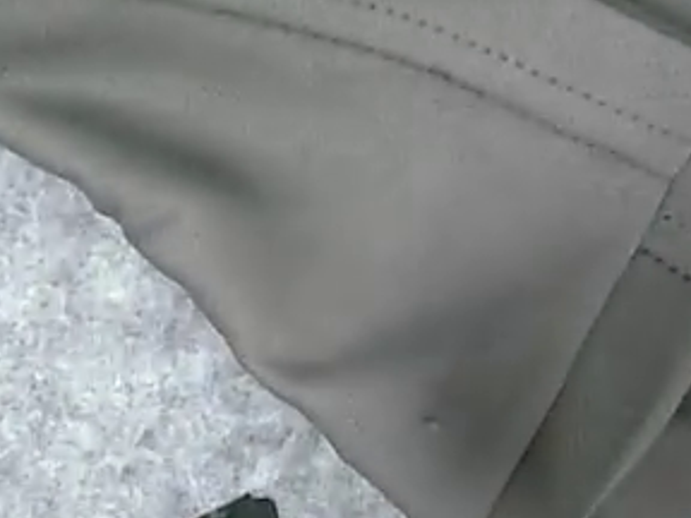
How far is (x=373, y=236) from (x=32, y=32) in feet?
0.177

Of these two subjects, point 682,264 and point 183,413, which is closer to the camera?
point 682,264

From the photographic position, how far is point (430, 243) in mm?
155

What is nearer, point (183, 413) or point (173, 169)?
point (173, 169)

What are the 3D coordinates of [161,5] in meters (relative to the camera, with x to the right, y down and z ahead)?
(-0.025, -0.034, 0.149)

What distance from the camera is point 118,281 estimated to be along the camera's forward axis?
0.177 metres

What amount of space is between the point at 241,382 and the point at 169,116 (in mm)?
52

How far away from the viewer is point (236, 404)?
18.3cm

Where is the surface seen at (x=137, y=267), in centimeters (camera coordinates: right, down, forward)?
(-3.4, 0.1, 17.7)

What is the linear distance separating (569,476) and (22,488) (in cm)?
9.2

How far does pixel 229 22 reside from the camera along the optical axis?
0.149 m

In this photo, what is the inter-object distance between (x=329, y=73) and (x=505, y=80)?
0.080 feet

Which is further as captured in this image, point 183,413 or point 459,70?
point 183,413

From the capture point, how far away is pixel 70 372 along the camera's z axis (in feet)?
0.589

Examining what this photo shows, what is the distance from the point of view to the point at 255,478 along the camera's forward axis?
0.186m

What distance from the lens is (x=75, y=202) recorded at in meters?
0.174

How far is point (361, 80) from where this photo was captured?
151 millimetres

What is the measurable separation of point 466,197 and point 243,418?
0.058 m

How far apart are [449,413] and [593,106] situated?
4.9cm

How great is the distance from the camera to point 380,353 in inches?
6.22

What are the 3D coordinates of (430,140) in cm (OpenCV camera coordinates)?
(1.2, -1.7, 15.3)
